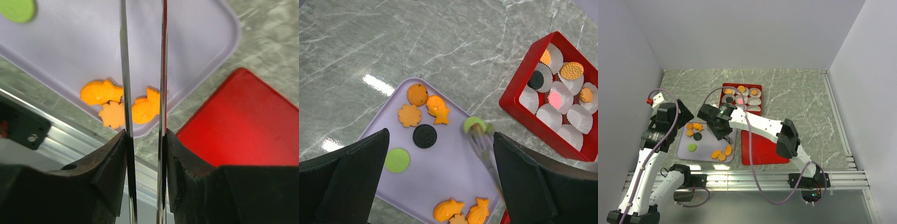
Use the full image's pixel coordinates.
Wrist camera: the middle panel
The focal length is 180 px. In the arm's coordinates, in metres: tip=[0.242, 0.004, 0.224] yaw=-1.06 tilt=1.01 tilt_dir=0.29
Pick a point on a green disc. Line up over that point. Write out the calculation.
Green disc: pixel (397, 160)
Spot straight below the gripper: (409, 132)
Error right in the picture ~ -0.020 m
Error up in the picture ~ -0.053 m
Picture right, in the arm's axes = (cos(yaw), sin(yaw)) = (cos(-1.06), sin(-1.06)) = (0.489, -0.872)
Picture up, in the arm's axes = (-sin(yaw), cos(yaw)) = (0.872, 0.489)
Move = error right * picture right + error up * picture up = -0.020 * (0.489, -0.872) + (-0.053) * (0.872, 0.489) = (-0.056, -0.008) m
Goal = tip + move = (0.242, 0.004) + (-0.056, -0.008) = (0.186, -0.004) m
Distance to move = sqrt((-0.056)**2 + (-0.008)**2) = 0.057 m
Lined up before moving (within 0.02 m)? 0.057 >= 0.02, so no
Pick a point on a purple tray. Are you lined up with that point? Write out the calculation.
Purple tray: pixel (453, 177)
Spot straight below the gripper: (409, 132)
Error right in the picture ~ 0.091 m
Error up in the picture ~ -0.092 m
Picture right, in the arm's axes = (cos(yaw), sin(yaw)) = (cos(-1.06), sin(-1.06)) = (0.489, -0.872)
Picture up, in the arm's axes = (-sin(yaw), cos(yaw)) = (0.872, 0.489)
Move = error right * picture right + error up * picture up = 0.091 * (0.489, -0.872) + (-0.092) * (0.872, 0.489) = (-0.036, -0.124) m
Goal = tip + move = (0.242, 0.004) + (-0.036, -0.124) = (0.206, -0.120) m
Distance to move = sqrt((-0.036)**2 + (-0.124)**2) = 0.129 m
Lined up (within 0.02 m)? 0.129 >= 0.02, so no
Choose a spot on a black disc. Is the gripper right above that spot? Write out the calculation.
Black disc: pixel (424, 135)
Spot straight below the gripper: (409, 132)
Error right in the picture ~ 0.028 m
Error up in the picture ~ -0.007 m
Picture right, in the arm's axes = (cos(yaw), sin(yaw)) = (cos(-1.06), sin(-1.06)) = (0.489, -0.872)
Picture up, in the arm's axes = (-sin(yaw), cos(yaw)) = (0.872, 0.489)
Move = error right * picture right + error up * picture up = 0.028 * (0.489, -0.872) + (-0.007) * (0.872, 0.489) = (0.008, -0.028) m
Goal = tip + move = (0.242, 0.004) + (0.008, -0.028) = (0.250, -0.024) m
Distance to move = sqrt(0.008**2 + (-0.028)**2) = 0.029 m
Lined up (within 0.02 m)? 0.029 >= 0.02, so no
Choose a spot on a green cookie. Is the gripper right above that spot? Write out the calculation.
Green cookie: pixel (474, 119)
Spot straight below the gripper: (409, 132)
Error right in the picture ~ 0.133 m
Error up in the picture ~ 0.026 m
Picture right, in the arm's axes = (cos(yaw), sin(yaw)) = (cos(-1.06), sin(-1.06)) = (0.489, -0.872)
Picture up, in the arm's axes = (-sin(yaw), cos(yaw)) = (0.872, 0.489)
Move = error right * picture right + error up * picture up = 0.133 * (0.489, -0.872) + 0.026 * (0.872, 0.489) = (0.088, -0.103) m
Goal = tip + move = (0.242, 0.004) + (0.088, -0.103) = (0.330, -0.099) m
Distance to move = sqrt(0.088**2 + (-0.103)**2) = 0.135 m
Lined up (within 0.02 m)? 0.135 >= 0.02, so no
